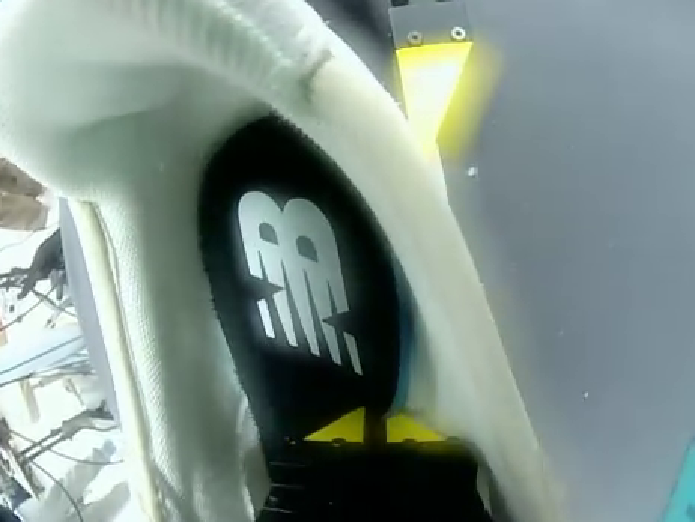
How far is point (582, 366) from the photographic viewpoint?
0.355 feet

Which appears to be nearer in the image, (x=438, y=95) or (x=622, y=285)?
(x=438, y=95)

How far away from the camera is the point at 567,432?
0.363ft

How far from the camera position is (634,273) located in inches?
3.97

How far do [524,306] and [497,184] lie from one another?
5.0 centimetres

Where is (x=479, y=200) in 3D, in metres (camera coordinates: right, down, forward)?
(0.050, -0.024, 0.114)

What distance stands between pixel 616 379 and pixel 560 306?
5.6 cm

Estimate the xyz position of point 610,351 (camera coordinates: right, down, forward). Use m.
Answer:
(0.120, 0.039, 0.105)

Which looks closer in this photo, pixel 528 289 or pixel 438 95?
pixel 438 95

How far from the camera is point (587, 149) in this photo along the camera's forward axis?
103mm

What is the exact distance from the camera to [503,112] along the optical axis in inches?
4.31

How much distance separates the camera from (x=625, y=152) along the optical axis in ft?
0.322

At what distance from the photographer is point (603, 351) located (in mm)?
106

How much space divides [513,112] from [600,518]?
0.254 metres

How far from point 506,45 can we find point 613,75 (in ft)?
0.196

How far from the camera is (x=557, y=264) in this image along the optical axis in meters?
0.109

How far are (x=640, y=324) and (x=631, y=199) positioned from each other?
6.0 centimetres

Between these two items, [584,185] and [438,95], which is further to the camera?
[584,185]

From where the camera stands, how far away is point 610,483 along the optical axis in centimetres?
10.5

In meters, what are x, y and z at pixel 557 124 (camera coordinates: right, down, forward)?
(0.087, -0.061, 0.105)
